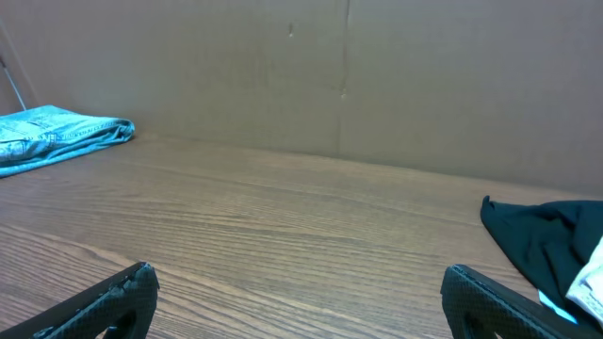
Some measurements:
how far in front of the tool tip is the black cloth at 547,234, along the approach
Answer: Estimated 0.253 m.
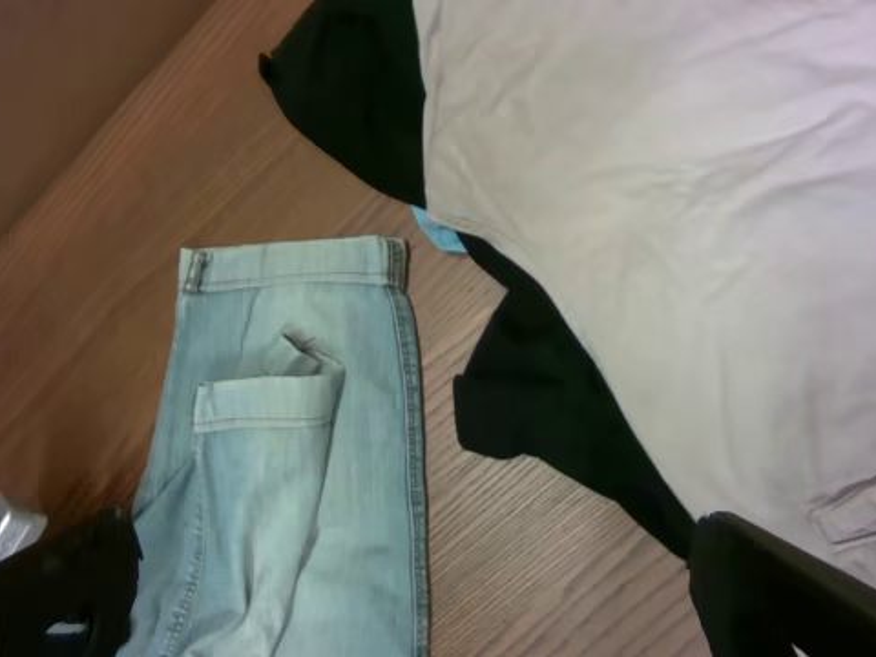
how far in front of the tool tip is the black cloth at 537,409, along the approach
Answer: Estimated 0.223 m.
